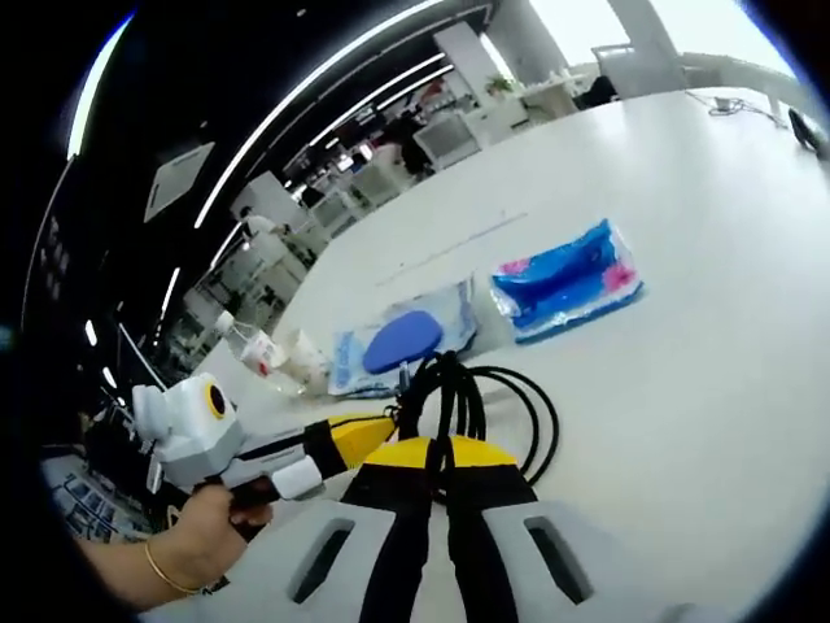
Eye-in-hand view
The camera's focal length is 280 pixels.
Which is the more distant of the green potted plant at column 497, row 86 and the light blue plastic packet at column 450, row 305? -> green potted plant
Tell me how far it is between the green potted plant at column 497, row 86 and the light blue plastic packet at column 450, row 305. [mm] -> 3411
